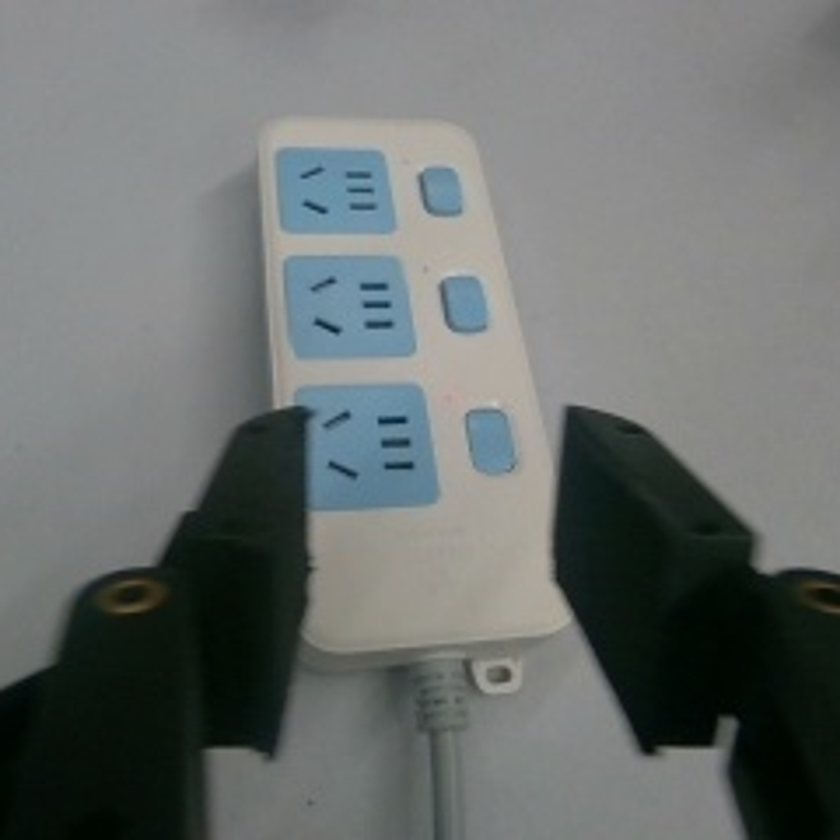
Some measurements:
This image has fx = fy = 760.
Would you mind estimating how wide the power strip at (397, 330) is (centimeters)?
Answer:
Around 7.0 centimeters across.
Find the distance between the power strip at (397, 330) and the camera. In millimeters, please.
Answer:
That's 211 millimeters.
